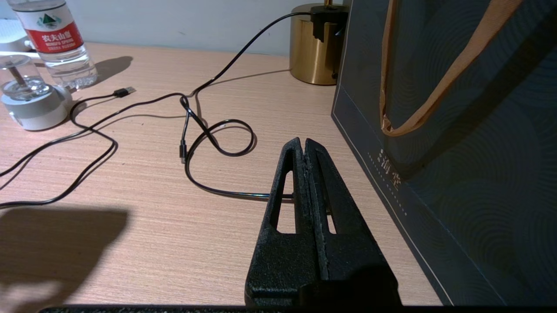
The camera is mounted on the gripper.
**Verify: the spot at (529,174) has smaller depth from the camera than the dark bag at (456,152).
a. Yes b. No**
a.

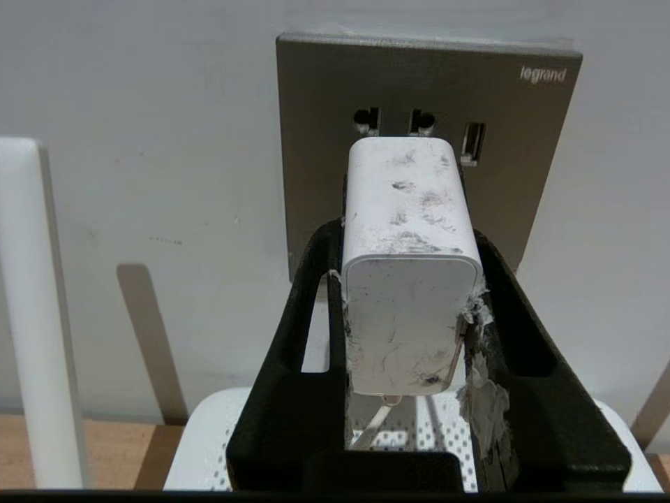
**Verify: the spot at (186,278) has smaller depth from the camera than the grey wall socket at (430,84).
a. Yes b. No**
b.

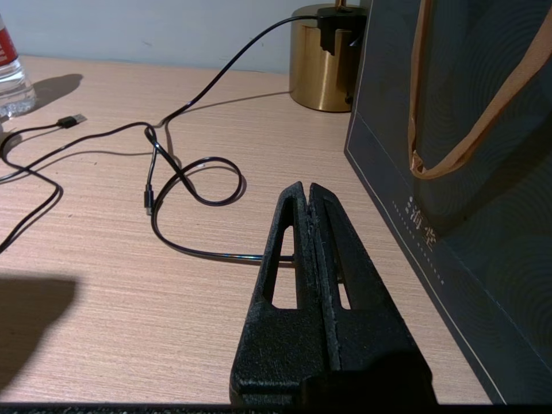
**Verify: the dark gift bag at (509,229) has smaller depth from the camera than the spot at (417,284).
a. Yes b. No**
a.

